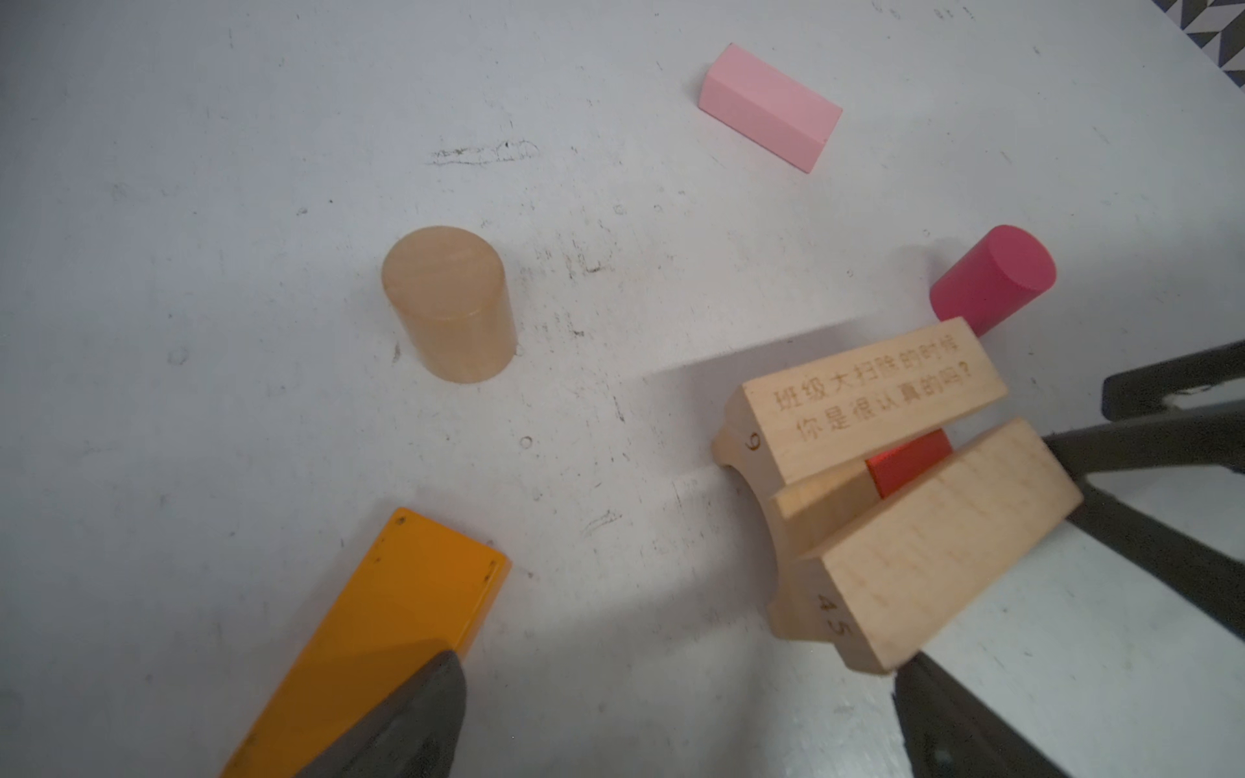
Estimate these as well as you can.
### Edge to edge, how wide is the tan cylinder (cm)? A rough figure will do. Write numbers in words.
Three centimetres.

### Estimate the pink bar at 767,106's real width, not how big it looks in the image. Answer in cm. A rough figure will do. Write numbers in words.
Three centimetres.

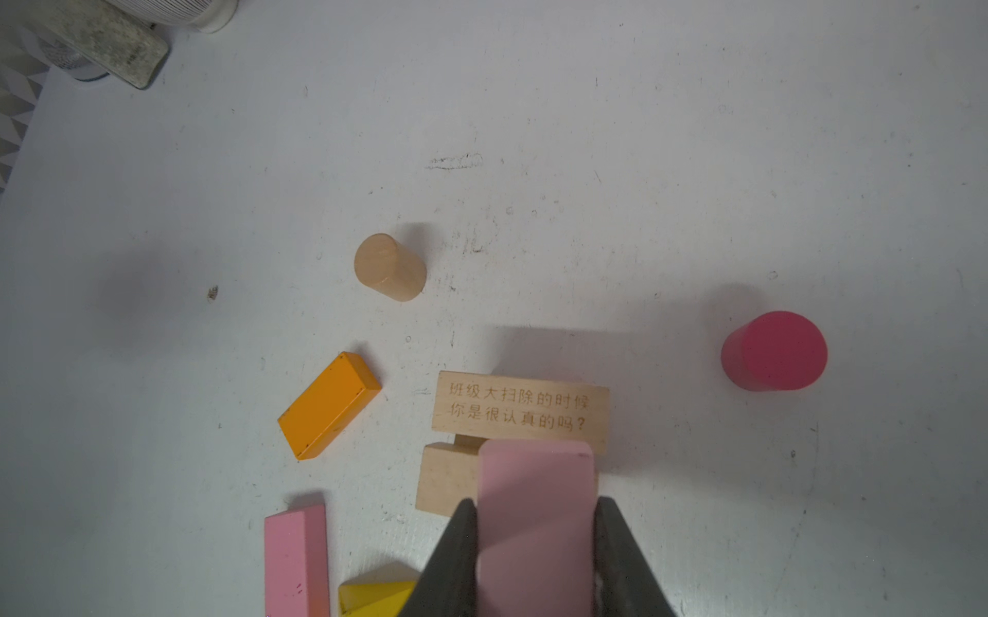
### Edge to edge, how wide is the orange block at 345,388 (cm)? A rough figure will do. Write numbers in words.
Three centimetres.

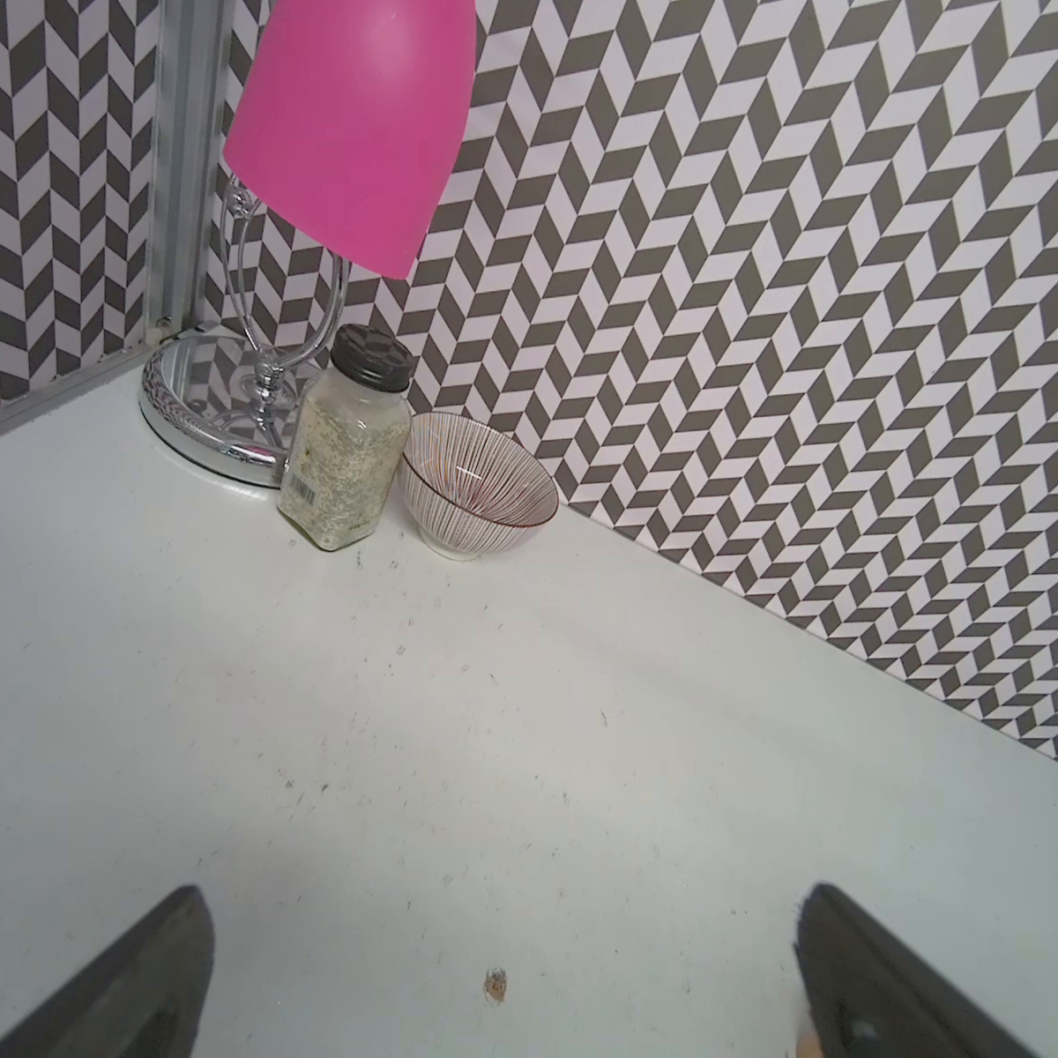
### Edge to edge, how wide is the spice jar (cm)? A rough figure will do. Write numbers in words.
Six centimetres.

